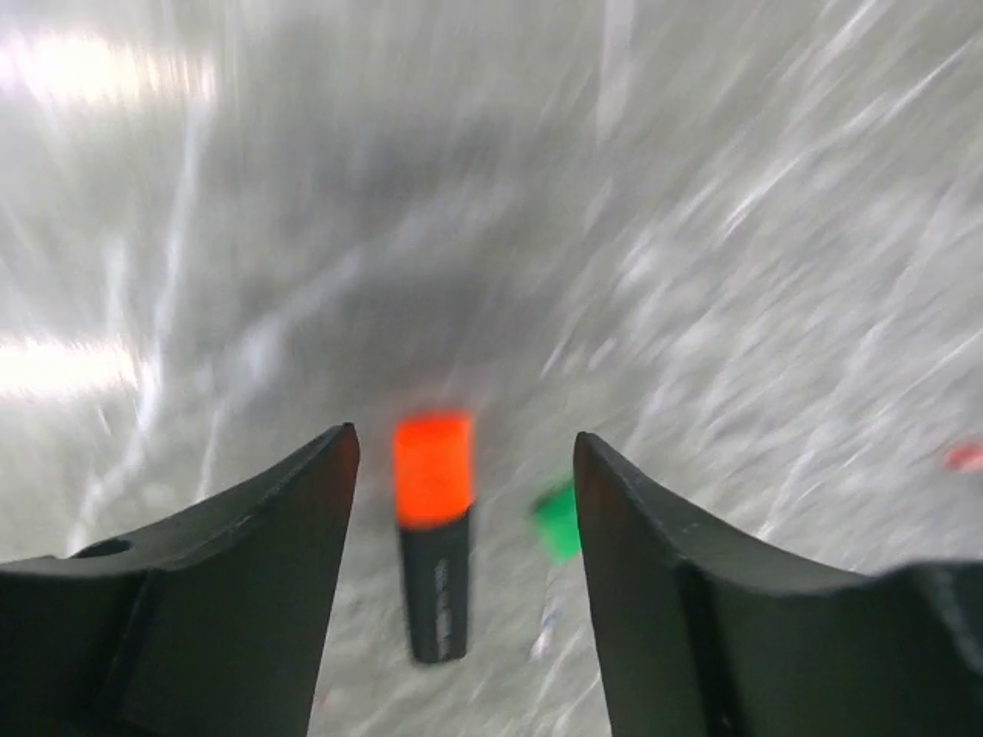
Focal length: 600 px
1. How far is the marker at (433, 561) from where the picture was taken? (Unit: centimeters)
21.1 cm, roughly.
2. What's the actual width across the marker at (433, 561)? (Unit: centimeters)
That'd be about 2.6 cm.
